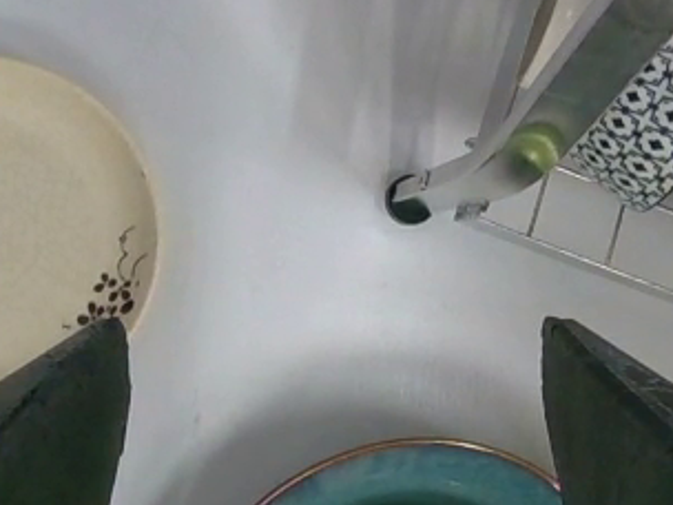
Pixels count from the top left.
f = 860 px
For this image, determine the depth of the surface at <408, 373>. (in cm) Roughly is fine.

Around 41 cm

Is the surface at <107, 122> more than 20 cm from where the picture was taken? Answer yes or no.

Yes

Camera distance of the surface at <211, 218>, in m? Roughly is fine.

Around 0.39 m

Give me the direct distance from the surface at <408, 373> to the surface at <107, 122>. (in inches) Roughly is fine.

Around 7 in

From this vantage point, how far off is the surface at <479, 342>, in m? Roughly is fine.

Around 0.41 m

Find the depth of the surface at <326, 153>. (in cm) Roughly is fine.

Around 40 cm

